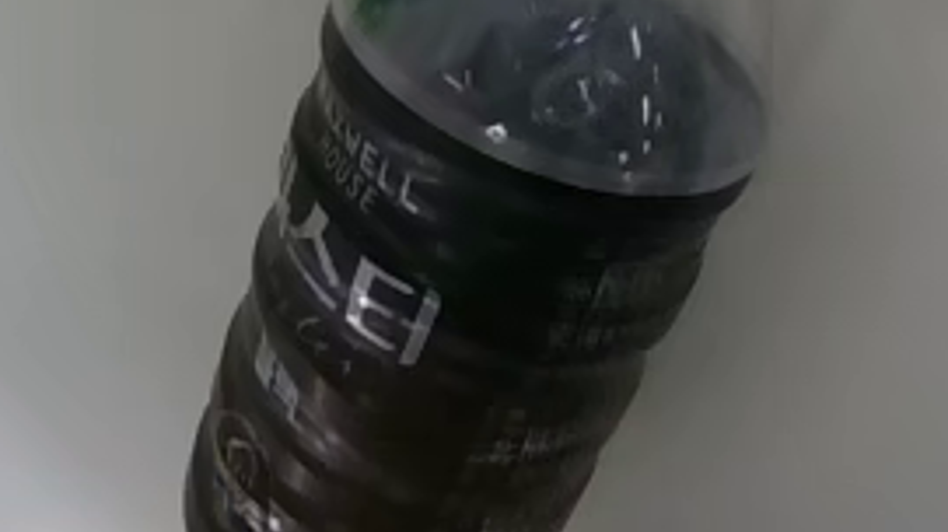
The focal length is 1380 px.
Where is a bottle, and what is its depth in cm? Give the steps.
Position in the image: (529, 106)
Edges: (316, 76), (721, 211)
Apparent size = sqrt((721 - 316)^2 + (211 - 76)^2) = 427 px
Actual size ≈ 6.2 cm
Distance from the camera = focal length * actual size / apparent size = 1380 * 6.2 / 427 = 20.0 cm
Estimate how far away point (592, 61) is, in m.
0.185
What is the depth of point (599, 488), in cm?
28.1
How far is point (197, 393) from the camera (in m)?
0.339
